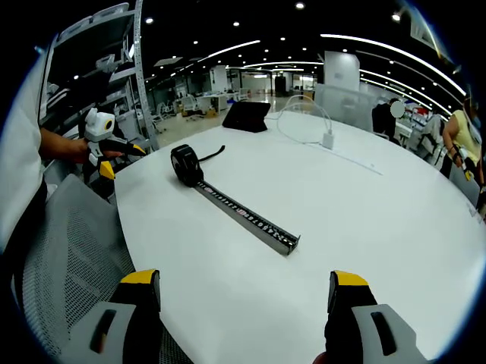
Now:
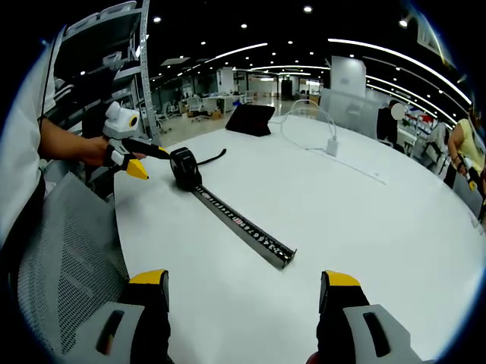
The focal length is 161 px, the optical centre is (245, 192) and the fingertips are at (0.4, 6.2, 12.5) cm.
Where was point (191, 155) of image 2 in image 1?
[192, 151]
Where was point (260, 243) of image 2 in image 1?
[264, 231]
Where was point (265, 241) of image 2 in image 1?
[269, 229]
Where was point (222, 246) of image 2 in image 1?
[225, 239]
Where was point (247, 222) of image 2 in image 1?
[251, 213]
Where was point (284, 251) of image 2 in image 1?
[288, 237]
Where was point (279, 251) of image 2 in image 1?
[284, 238]
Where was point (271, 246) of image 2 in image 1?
[275, 233]
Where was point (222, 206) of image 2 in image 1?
[225, 199]
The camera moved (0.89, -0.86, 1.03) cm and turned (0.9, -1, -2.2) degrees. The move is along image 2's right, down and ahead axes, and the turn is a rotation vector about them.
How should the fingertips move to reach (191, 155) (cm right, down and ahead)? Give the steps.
Match in image 1: (192, 151)
Lens distortion: small
Corrected for the turn = (192, 151) rotated by (-0.9, 1, 2.2) degrees = (197, 152)
Disparity in x = 197 - 191 = 6 px, too small to triangulate
Depth ≈ 32.0 cm
Right of the camera ≈ -11.3 cm
Down from the camera ≈ -7.8 cm
From the fingertips = (right, down, depth) - fingertips = (-11.3, -7.8, 32.0) - (0.4, 6.2, 12.5) = (-11.7, -14.0, 19.5) cm
Would closing now pinch that exact spot? no
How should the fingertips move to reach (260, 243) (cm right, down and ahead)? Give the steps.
Match in image 1: (264, 231)
Lens distortion: small
Corrected for the turn = (264, 231) rotated by (-0.9, 1, 2.2) degrees = (265, 235)
Disparity in y = 235 - 243 = -8 px, too small to triangulate
Depth ≈ 21.7 cm
Right of the camera ≈ 2.1 cm
Down from the camera ≈ 7.2 cm
From the fingertips = (right, down, depth) - fingertips = (2.1, 7.2, 21.7) - (0.4, 6.2, 12.5) = (1.7, 1.0, 9.2) cm
Would closing now pinch that exact spot? no
